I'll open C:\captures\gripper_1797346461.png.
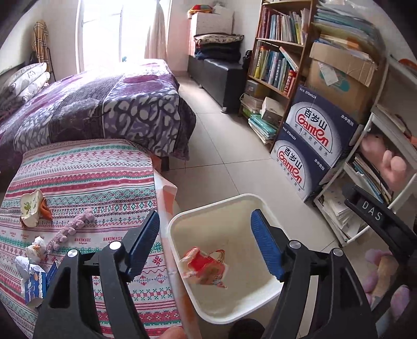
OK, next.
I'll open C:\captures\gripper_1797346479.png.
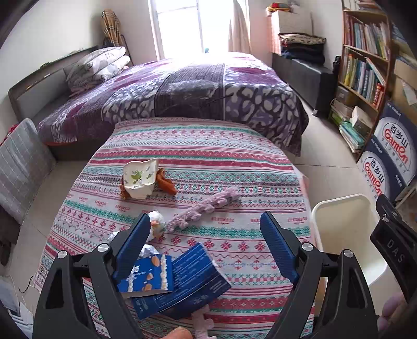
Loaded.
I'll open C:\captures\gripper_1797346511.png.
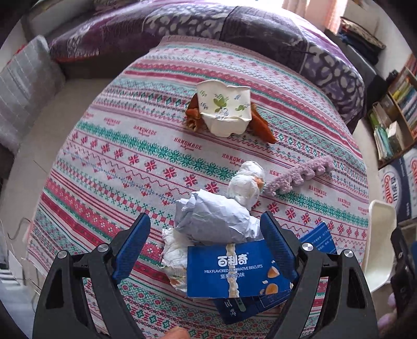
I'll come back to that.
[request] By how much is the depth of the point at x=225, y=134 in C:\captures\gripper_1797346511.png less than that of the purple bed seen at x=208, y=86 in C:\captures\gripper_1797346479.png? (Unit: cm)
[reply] 30.0
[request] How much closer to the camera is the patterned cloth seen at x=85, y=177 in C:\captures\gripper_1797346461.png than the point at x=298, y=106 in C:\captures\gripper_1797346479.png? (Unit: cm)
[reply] 18.2
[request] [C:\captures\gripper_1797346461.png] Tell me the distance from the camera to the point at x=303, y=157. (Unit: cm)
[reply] 67.3
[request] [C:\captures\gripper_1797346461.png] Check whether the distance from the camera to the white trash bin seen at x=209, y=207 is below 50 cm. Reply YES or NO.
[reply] YES
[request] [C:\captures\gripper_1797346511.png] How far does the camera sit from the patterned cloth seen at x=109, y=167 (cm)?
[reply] 20.0
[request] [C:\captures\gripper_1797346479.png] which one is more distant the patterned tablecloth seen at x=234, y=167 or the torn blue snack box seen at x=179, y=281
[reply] patterned tablecloth
